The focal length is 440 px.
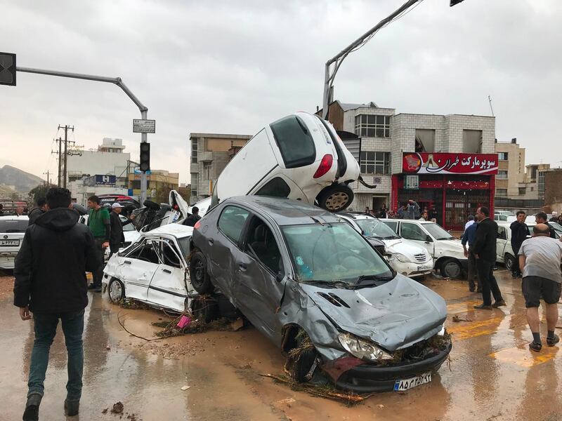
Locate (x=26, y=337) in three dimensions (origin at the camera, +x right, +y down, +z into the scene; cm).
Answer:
(-348, 174, 605)

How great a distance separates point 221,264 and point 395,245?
630cm

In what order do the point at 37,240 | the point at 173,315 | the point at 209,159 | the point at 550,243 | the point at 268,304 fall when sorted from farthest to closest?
1. the point at 209,159
2. the point at 173,315
3. the point at 550,243
4. the point at 268,304
5. the point at 37,240

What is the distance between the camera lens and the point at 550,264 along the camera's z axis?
18.7 ft

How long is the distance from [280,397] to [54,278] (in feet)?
7.60

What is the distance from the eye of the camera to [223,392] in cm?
437

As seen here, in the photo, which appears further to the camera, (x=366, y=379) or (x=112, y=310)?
(x=112, y=310)

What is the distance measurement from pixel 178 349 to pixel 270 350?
115cm

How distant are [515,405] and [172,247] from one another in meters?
5.03

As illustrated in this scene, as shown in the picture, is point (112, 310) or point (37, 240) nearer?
point (37, 240)

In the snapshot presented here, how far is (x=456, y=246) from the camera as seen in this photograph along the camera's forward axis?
37.6 feet

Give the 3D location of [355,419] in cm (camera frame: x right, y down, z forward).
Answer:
(64, 181, 381)

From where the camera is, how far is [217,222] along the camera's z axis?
6.25 m

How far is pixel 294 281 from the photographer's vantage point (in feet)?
15.0

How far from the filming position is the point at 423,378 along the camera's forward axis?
14.1ft

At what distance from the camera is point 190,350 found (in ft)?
18.1

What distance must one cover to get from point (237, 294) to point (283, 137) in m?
2.90

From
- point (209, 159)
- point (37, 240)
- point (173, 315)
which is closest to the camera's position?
point (37, 240)

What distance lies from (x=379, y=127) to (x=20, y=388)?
114 ft

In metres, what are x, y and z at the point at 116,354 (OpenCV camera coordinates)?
(-2.02, 1.77, 5.41)

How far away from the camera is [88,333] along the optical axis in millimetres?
6211

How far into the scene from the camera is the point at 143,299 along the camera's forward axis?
23.4ft

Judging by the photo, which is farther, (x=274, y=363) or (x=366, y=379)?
(x=274, y=363)
